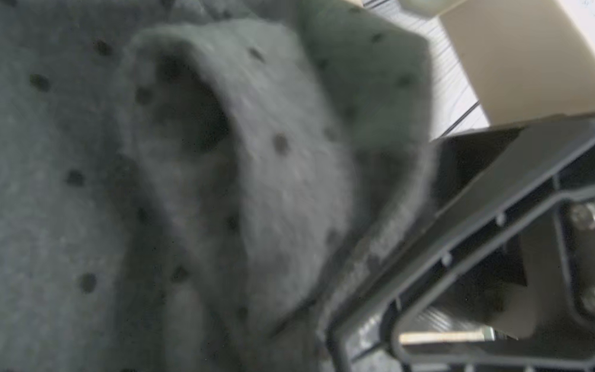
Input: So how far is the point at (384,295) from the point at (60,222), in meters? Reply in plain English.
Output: Straight-line distance, the point at (384,295) to the point at (60,222): 0.071 m.
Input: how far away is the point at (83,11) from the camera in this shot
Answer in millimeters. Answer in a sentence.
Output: The distance between the lens and the point at (83,11) is 98 mm.
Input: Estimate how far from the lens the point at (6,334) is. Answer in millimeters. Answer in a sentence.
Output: Measured from the camera, the point at (6,334) is 78 mm away.
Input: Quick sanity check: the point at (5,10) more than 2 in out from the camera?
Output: yes
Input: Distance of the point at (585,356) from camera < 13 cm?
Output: yes
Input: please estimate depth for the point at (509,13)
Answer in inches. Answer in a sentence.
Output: The point at (509,13) is at a depth of 4.3 in.
